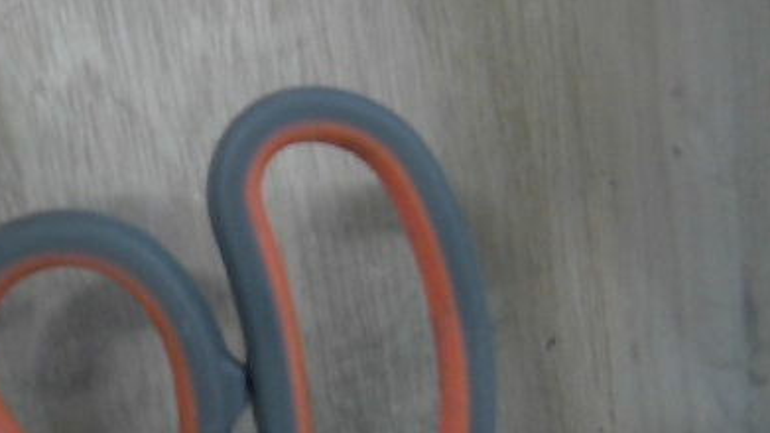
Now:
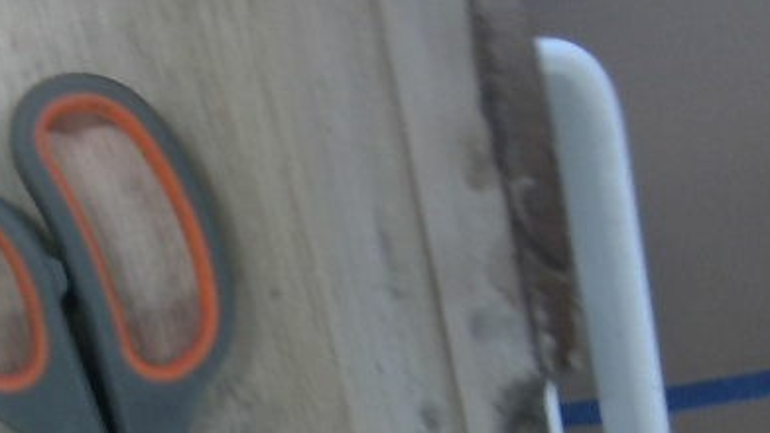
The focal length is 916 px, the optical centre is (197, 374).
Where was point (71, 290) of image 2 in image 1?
moved
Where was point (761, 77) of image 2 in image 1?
out of view
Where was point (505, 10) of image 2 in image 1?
out of view
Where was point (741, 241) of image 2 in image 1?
out of view
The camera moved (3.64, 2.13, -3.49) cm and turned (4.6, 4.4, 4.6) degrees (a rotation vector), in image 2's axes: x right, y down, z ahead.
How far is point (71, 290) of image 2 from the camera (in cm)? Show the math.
Match in image 1: it moved, so can't triangulate
Depth ~ 20.9 cm
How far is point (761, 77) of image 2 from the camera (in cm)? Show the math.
Match in image 1: out of view, so can't triangulate
Depth ~ 32.9 cm
